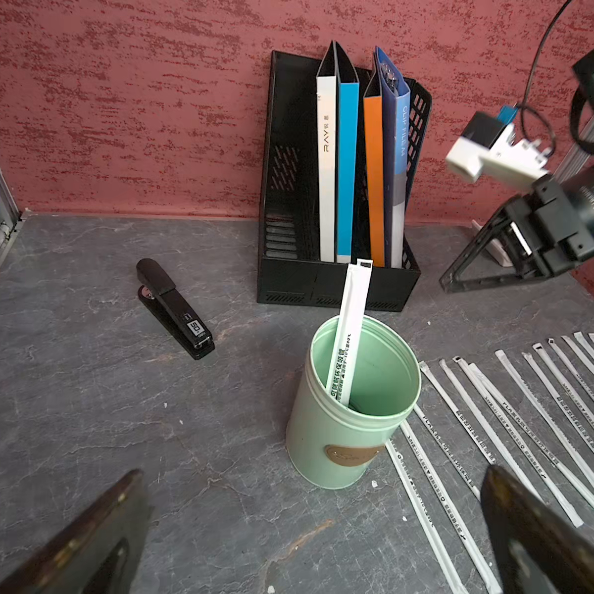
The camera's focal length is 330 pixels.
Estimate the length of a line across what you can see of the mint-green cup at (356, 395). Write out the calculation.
Real span ≈ 18.0 cm
Edge pixels: (331, 488), (377, 320)
Span in pixels = √((377 − 331)² + (488 − 320)²) = 174 px
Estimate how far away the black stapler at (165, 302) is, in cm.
43.5
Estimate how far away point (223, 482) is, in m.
0.355
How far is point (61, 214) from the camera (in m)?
0.599
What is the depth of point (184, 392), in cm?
41.3
